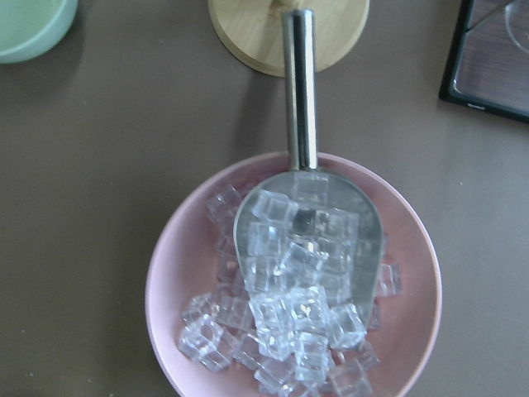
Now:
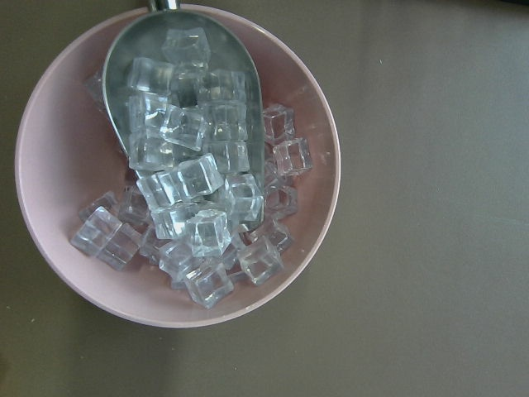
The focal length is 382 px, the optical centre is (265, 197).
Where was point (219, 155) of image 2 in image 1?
[328, 286]
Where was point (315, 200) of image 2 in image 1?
[404, 328]
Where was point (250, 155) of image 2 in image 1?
[355, 286]
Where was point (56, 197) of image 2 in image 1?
[169, 302]
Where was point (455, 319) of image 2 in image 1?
out of view
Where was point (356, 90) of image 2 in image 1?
[435, 208]
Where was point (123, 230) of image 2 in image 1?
[224, 336]
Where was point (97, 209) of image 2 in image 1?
[203, 316]
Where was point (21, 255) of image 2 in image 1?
[108, 331]
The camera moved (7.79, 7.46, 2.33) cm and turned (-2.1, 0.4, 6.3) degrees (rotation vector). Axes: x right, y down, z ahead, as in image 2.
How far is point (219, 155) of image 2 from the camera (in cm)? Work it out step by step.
In image 1: (328, 286)
Lens distortion: small
With the camera's turn undone = (328, 286) rotated by (2.1, -0.4, -6.3) degrees = (333, 264)
Disparity in x = 333 − 219 = 114 px
Pixels from centre = 333 − 265 = 68 px
Depth = (focal length × move right − pixels from centre × move ahead) ÷ disparity = (382 × 7.79 − 68 × 2.33) ÷ 114 = (2975.78 − 158.44) ÷ 114 = 2817.34 ÷ 114 = 24.7 cm
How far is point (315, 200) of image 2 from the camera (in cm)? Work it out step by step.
In image 1: (404, 328)
Lens distortion: small
With the camera's turn undone = (404, 328) rotated by (2.1, -0.4, -6.3) degrees = (412, 297)
Disparity in x = 412 − 315 = 97 px
Pixels from centre = 412 − 265 = 147 px
Depth = (focal length × move right − pixels from centre × move ahead) ÷ disparity = (382 × 7.79 − 147 × 2.33) ÷ 97 = (2975.78 − 342.51) ÷ 97 = 2633.27 ÷ 97 = 27.1 cm
